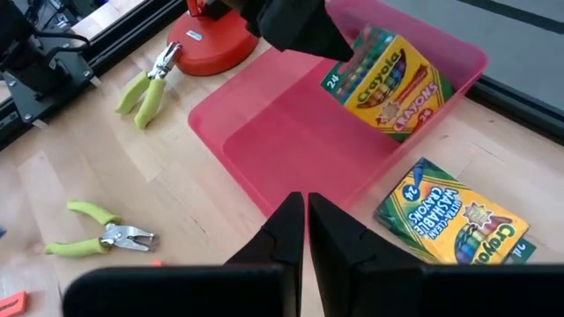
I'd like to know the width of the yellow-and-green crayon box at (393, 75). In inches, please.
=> Looks like 3.8 in.
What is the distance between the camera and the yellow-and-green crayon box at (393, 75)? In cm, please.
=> Roughly 25.8 cm from the viewpoint.
